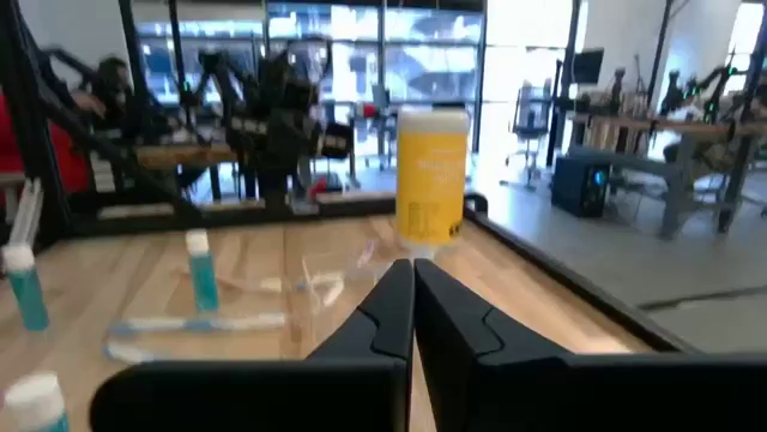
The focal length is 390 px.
The white cap at pixel (32, 395) lies roughly 9.5 inches from the fingertips.
